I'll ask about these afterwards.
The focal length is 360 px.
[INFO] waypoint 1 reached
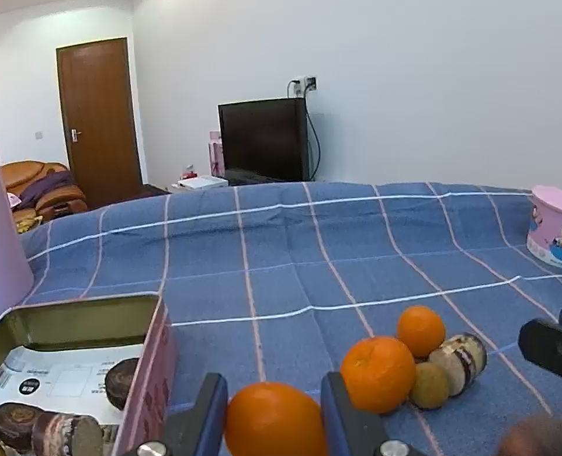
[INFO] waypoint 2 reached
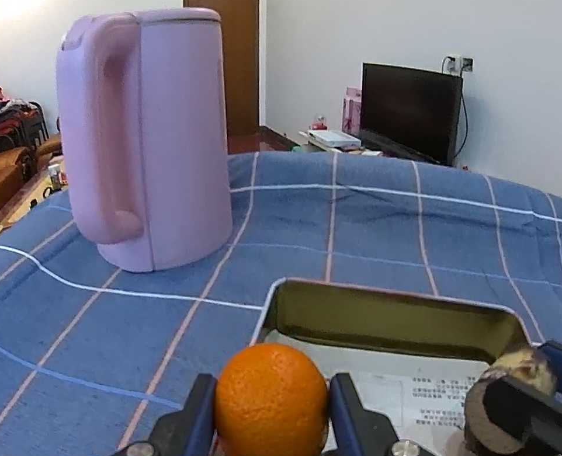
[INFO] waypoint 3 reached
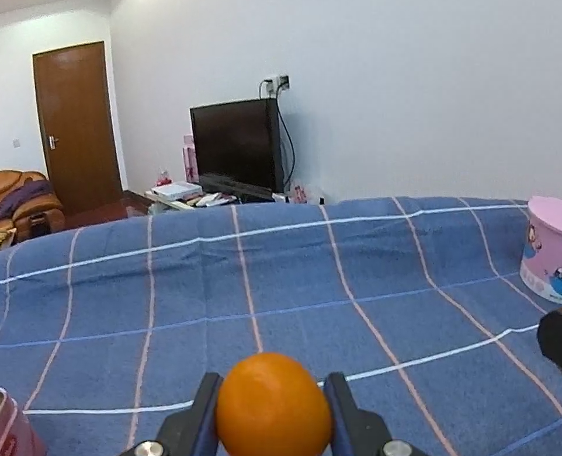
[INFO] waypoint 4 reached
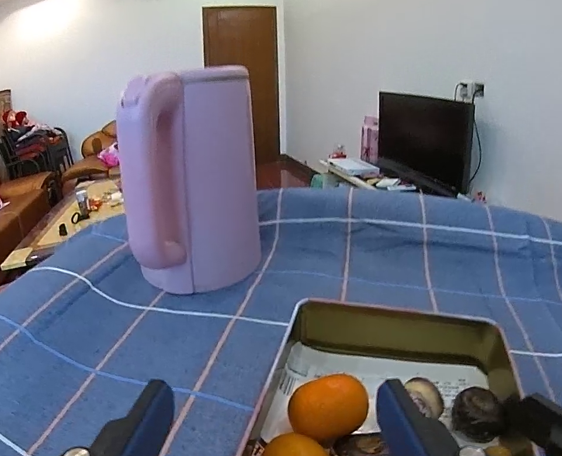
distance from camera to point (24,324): 24.6 cm
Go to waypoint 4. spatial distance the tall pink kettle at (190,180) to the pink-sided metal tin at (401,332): 21.2 cm
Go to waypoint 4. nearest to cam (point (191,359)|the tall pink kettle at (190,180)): Point (191,359)
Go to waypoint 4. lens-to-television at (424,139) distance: 172.9 cm
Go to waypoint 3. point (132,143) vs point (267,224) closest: Point (267,224)
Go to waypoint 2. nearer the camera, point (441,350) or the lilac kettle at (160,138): Point (441,350)
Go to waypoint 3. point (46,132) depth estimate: 333.9 cm
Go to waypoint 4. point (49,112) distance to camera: 335.1 cm
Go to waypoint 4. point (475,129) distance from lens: 153.8 cm
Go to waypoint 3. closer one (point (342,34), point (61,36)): Point (342,34)
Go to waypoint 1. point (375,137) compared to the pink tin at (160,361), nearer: The pink tin at (160,361)
